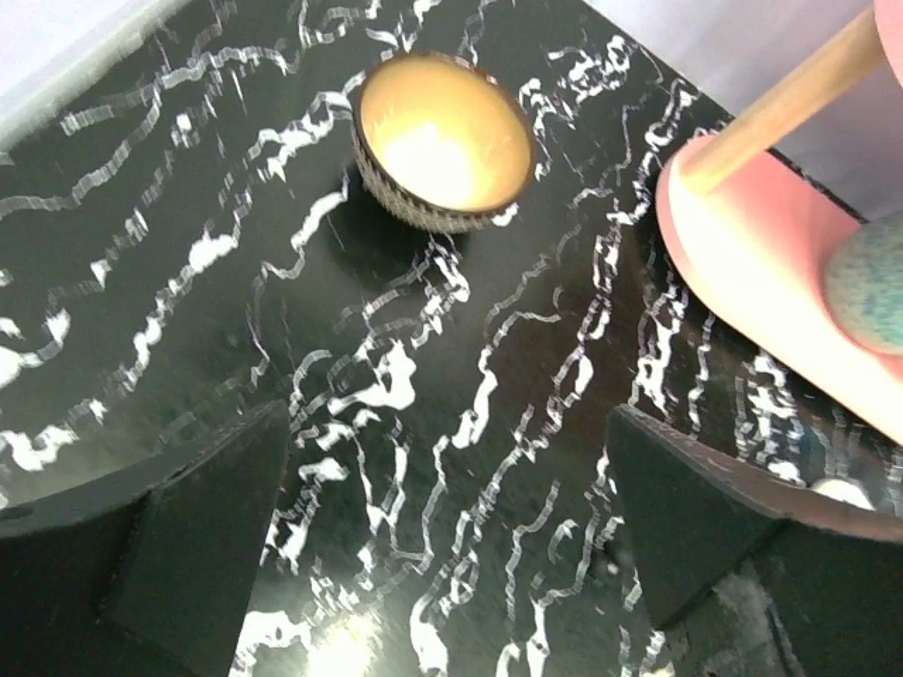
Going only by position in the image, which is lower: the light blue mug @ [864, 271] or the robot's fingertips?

the robot's fingertips

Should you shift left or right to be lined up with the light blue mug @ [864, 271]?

right

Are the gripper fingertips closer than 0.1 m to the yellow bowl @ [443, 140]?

no

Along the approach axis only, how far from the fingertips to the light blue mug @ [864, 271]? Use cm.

21.9 cm

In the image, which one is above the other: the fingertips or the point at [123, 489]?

the fingertips

